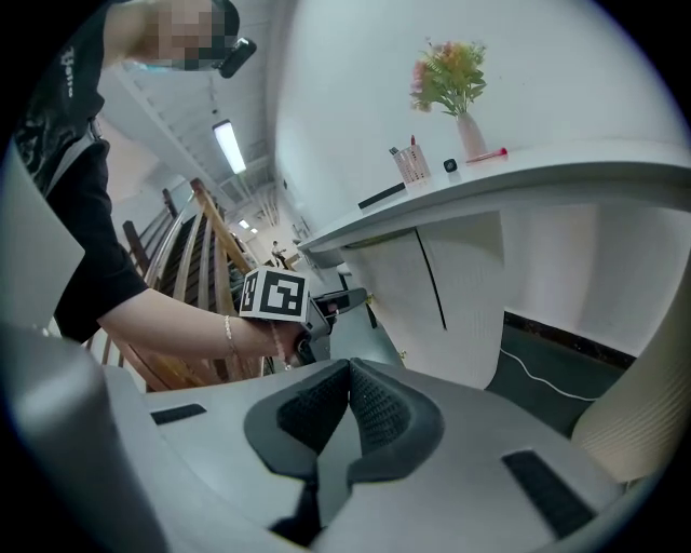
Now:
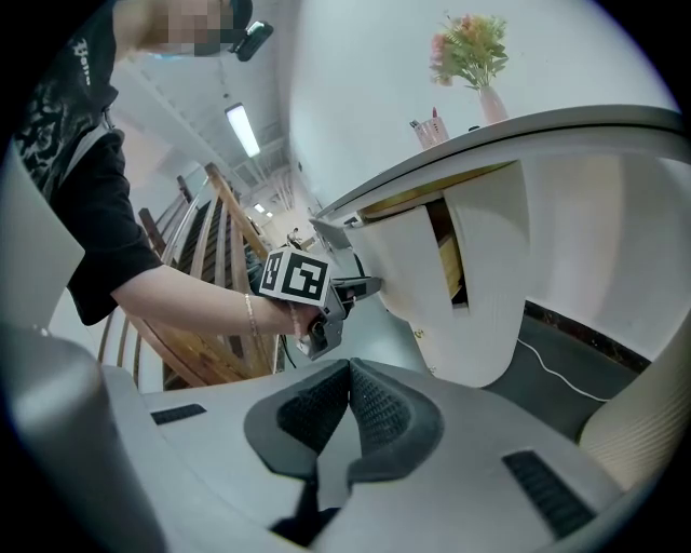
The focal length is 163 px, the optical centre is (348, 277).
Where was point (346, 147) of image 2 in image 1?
[329, 168]
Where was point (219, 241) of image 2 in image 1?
[203, 260]
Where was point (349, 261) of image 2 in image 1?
[333, 278]
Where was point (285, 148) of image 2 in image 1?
[271, 166]
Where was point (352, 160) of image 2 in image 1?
[335, 180]
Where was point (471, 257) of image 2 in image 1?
[445, 285]
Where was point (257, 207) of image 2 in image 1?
[242, 223]
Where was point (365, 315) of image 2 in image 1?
[350, 330]
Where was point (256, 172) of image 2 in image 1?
[241, 188]
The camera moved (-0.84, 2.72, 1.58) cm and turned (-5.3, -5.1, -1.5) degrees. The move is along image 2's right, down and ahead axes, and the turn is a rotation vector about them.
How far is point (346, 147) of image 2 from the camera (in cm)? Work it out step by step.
Match in image 1: (329, 168)
Lens distortion: too large to triangulate
Depth by eye: about 116.4 cm
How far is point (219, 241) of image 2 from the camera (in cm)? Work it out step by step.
Match in image 1: (203, 260)
Lens distortion: too large to triangulate
Depth by eye: about 123.8 cm
